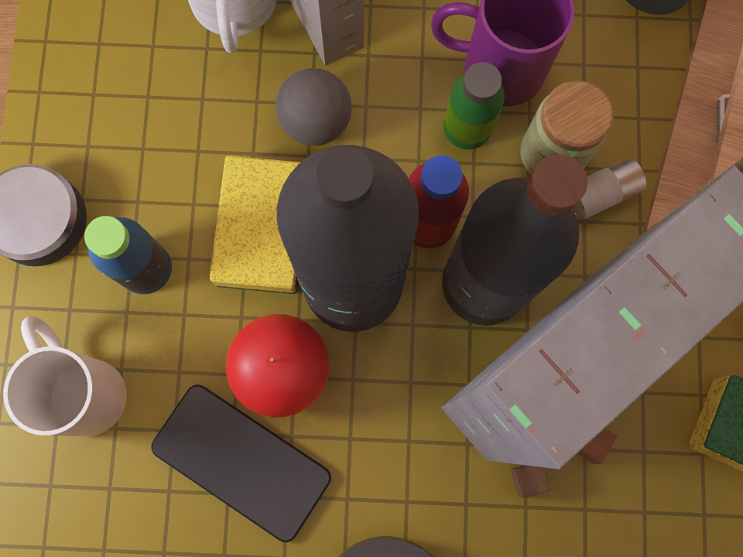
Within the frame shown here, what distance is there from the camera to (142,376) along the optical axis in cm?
74.9

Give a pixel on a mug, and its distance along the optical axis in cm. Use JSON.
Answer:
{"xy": [61, 388], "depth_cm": 74.3}

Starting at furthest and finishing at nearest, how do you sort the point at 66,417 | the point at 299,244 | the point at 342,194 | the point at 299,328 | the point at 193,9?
the point at 193,9 > the point at 66,417 > the point at 299,328 > the point at 299,244 > the point at 342,194

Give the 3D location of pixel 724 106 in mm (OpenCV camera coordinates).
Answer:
(312, -152, 770)

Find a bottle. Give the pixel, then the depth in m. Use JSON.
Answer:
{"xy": [474, 106], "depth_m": 0.707}

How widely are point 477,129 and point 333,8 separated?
6.15 inches

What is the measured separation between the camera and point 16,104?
79.5 centimetres

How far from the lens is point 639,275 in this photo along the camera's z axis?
478 millimetres

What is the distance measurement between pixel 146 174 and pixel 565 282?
386 mm

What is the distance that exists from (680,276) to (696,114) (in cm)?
36.2

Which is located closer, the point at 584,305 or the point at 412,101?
the point at 584,305

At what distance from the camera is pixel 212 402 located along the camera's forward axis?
2.418ft

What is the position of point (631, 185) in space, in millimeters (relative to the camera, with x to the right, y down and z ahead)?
(225, -81, 753)

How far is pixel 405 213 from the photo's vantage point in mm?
521

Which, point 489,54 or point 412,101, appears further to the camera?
point 412,101

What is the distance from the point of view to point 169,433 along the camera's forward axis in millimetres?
732

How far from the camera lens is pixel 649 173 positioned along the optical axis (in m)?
0.787

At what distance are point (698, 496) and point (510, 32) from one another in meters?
0.443

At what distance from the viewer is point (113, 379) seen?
0.716 m
